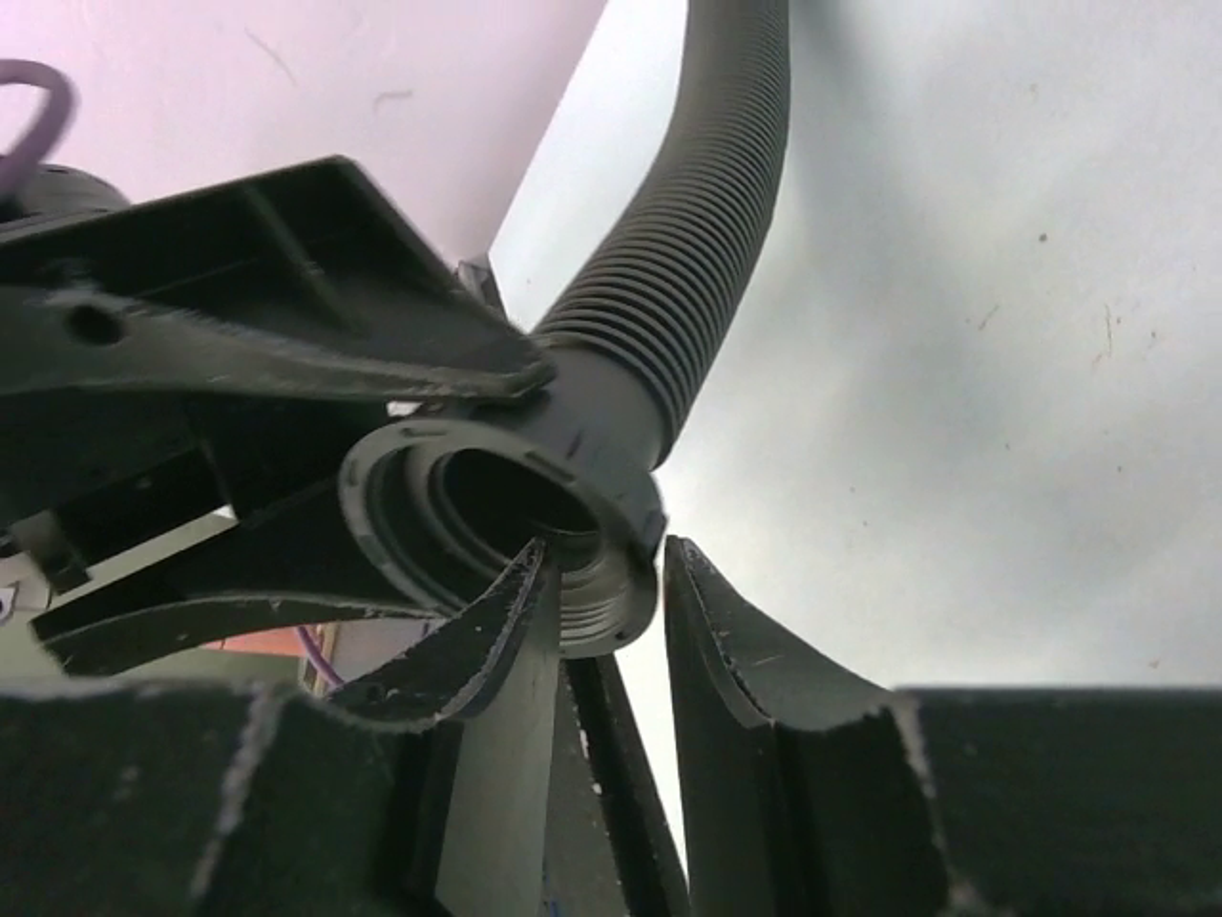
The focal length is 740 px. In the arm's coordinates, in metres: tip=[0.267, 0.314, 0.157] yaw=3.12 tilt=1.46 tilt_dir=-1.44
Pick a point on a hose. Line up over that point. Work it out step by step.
Hose: at (699, 211)
Going straight down, the gripper lands at: (613, 538)
Gap right in the image ~ 0.012 m
Gap up in the image ~ 0.093 m
Image right, in the arm's axes = (cos(yaw), sin(yaw)) = (cos(3.12), sin(3.12)) = (-1.000, 0.022)
Image up, in the arm's axes = (-sin(yaw), cos(yaw)) = (-0.022, -1.000)
Move = gap right * image right + gap up * image up = 0.012 * (-1.000, 0.022) + 0.093 * (-0.022, -1.000) = (-0.014, -0.093) m
Goal = tip + move = (0.267, 0.314) + (-0.014, -0.093) = (0.253, 0.221) m
Length of the move = sqrt((-0.014)**2 + (-0.093)**2) = 0.094 m
Already lined up (within 0.02 m)? 0.094 >= 0.02, so no
